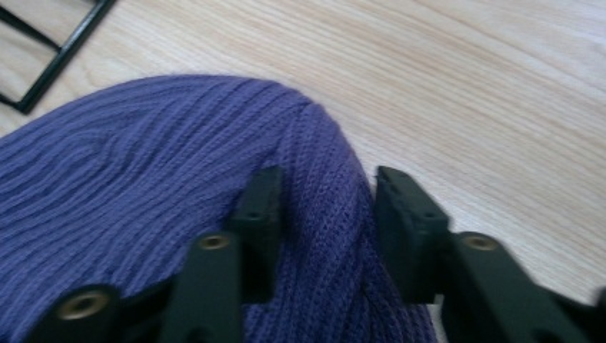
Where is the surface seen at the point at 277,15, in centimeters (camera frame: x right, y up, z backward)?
(-1.1, 7.3, -14.4)

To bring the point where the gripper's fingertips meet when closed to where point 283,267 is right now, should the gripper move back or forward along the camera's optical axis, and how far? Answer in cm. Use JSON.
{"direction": "back", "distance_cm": 1.9}

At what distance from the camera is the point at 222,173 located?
10.3 cm

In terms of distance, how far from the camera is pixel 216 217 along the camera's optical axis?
0.10m

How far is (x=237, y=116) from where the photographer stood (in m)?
0.11

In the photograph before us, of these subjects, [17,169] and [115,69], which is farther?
[115,69]

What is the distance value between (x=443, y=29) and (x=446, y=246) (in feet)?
0.35

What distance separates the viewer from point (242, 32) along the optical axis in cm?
14.4

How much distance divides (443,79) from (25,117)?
7.50 inches

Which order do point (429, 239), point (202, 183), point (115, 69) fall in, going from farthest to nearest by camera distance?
point (115, 69), point (202, 183), point (429, 239)

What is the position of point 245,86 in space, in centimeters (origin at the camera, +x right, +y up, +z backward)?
(-2.2, 3.2, -11.8)

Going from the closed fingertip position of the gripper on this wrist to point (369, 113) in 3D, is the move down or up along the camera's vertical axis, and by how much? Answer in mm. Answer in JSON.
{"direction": "up", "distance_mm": 30}

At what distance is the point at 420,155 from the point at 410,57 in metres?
0.04

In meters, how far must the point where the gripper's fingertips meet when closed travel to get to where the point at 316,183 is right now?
0.02

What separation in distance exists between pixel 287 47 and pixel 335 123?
4.5 centimetres

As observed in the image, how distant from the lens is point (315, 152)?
0.331 ft

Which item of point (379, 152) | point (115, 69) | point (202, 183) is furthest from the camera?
point (115, 69)

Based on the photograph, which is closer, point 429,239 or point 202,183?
point 429,239

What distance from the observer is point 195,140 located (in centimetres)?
11.0

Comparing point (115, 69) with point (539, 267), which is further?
point (115, 69)

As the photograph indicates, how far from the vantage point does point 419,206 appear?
7.4 centimetres

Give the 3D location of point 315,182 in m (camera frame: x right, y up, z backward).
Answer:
(0.004, -0.003, -0.097)

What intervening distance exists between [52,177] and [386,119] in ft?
0.42

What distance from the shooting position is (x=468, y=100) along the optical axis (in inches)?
4.91

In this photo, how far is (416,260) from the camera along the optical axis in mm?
70

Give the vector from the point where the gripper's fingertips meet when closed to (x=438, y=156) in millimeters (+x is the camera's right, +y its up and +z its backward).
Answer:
(44, 12, -9)

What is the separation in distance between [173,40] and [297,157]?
0.10 meters
